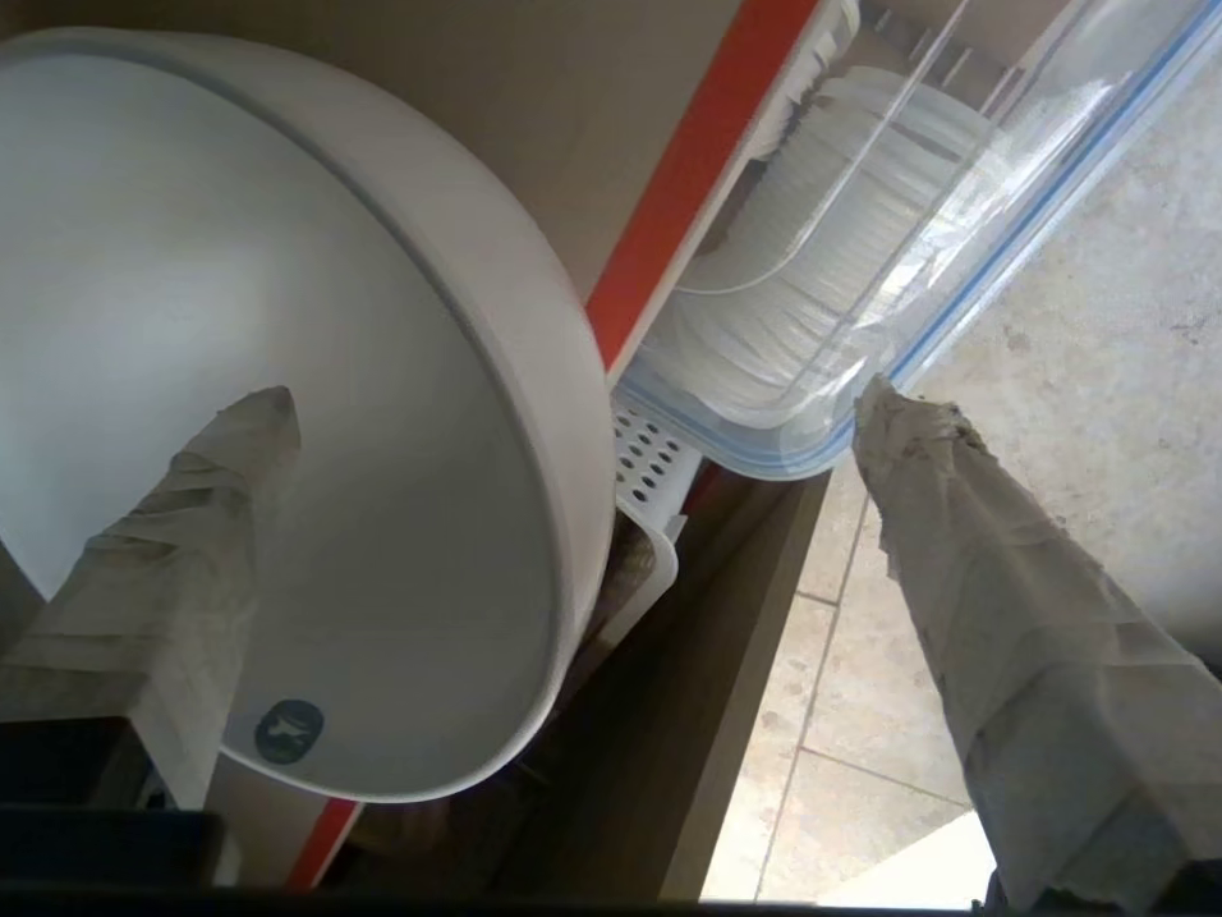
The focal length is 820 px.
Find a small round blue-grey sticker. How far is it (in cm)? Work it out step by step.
Location: (289, 727)
Opposite edges: (267, 761), (307, 702)
Span in the image = √((307 − 267)² + (761 − 702)²) = 71 px
Real span ≈ 1.2 cm
Distance = focal length × real span / span in the image = 820 × 1.2 / 71 = 13.9 cm
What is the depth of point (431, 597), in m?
0.153
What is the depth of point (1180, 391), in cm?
54.1
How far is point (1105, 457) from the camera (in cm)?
58.0
